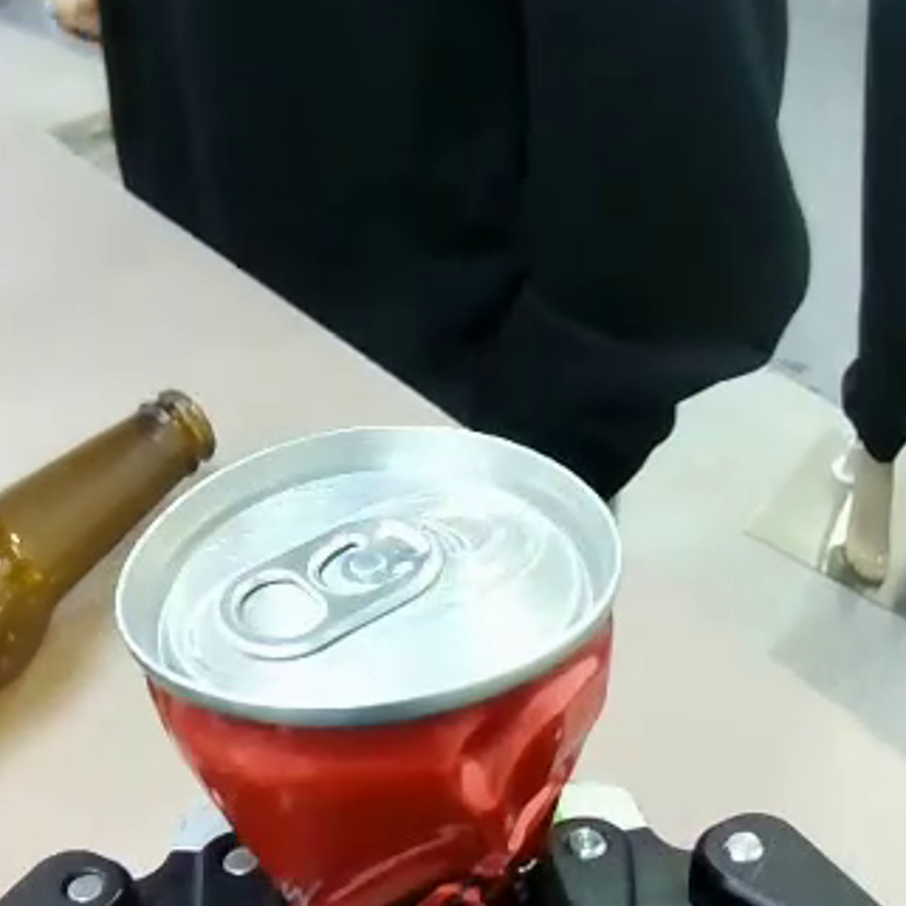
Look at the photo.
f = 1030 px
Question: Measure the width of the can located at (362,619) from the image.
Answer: 5.3 cm

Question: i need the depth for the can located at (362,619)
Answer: 10.4 cm

